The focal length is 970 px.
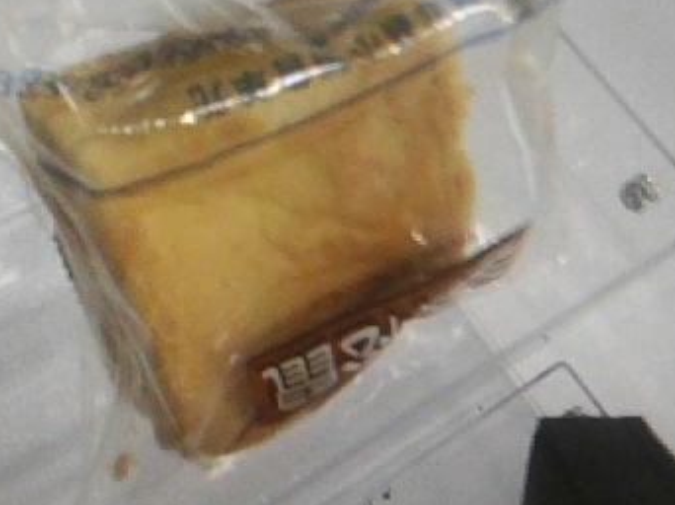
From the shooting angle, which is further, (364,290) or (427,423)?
(427,423)

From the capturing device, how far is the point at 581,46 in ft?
1.338

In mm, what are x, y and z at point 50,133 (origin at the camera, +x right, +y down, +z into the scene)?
(-44, -18, 145)

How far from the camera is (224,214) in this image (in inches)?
6.17

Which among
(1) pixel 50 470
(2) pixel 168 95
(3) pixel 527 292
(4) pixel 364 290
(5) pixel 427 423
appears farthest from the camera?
(3) pixel 527 292

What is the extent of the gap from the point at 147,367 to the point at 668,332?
0.793 ft

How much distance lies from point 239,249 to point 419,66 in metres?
0.042

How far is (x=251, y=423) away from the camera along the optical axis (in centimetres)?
17.8

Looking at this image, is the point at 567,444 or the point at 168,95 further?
the point at 168,95

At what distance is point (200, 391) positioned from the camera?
16.9 centimetres

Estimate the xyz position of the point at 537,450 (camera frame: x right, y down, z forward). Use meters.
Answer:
(0.022, 0.021, 0.107)

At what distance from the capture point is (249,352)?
0.553 ft

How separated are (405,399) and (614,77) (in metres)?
0.167

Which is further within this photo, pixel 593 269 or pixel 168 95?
pixel 593 269

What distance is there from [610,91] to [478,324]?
121 mm

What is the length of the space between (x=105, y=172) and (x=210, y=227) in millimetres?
19

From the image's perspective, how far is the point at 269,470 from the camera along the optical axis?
31.1 centimetres

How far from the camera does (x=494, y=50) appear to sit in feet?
0.549

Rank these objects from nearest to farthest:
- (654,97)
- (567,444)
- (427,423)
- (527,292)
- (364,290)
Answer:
(567,444), (364,290), (427,423), (527,292), (654,97)

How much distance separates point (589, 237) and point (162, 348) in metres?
0.241

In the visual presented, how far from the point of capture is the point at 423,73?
16.2 centimetres

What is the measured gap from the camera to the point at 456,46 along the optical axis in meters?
0.162

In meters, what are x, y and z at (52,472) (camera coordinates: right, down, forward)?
(-0.089, 0.069, 0.297)
